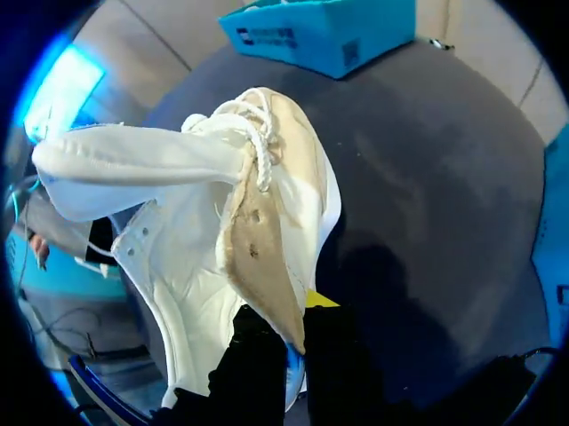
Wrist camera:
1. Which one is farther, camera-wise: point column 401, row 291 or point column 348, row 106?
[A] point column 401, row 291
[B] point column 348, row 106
B
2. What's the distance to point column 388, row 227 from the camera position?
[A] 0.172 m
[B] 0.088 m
A
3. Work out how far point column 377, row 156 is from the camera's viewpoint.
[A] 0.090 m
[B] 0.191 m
B
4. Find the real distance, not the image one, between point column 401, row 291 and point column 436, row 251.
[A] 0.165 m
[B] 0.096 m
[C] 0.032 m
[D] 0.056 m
D
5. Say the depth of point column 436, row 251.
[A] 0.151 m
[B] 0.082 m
A
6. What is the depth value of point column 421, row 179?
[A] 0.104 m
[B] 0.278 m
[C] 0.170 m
C
